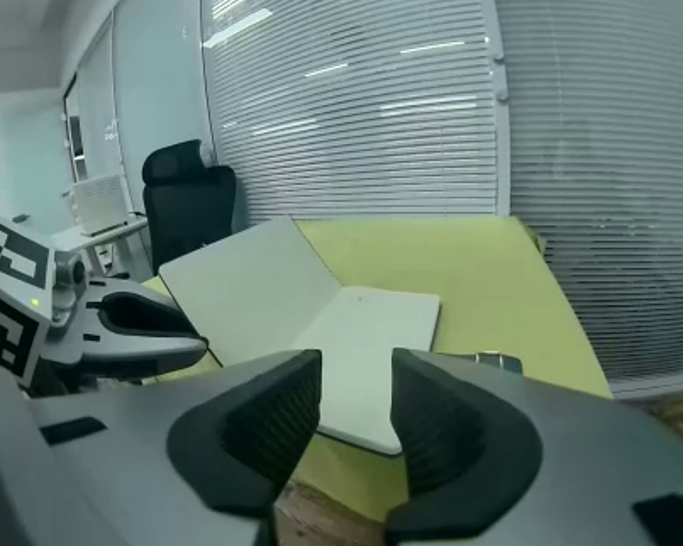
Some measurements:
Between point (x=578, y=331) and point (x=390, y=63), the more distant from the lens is point (x=390, y=63).
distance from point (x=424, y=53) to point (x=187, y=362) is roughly 78.9 cm
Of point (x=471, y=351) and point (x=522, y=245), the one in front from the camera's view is point (x=471, y=351).
